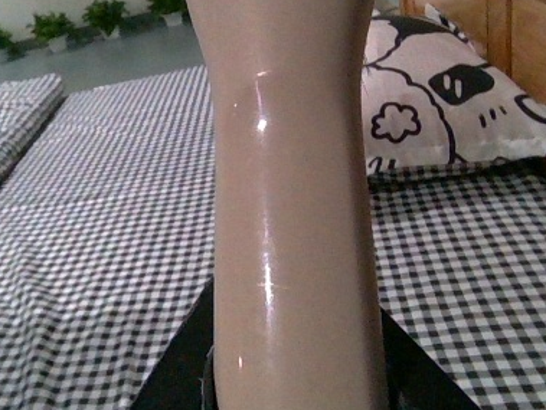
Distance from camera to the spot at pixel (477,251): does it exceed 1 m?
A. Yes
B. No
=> B.
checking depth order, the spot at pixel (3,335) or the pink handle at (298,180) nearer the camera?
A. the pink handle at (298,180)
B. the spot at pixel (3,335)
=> A.
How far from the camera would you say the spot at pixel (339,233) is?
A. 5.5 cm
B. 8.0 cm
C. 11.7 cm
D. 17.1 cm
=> B.
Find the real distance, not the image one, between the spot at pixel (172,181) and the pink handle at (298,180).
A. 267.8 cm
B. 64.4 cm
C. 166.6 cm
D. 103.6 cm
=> D.
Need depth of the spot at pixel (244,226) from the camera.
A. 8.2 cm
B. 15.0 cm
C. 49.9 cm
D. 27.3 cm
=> A.
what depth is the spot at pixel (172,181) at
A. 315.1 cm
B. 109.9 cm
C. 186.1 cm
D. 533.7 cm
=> B.
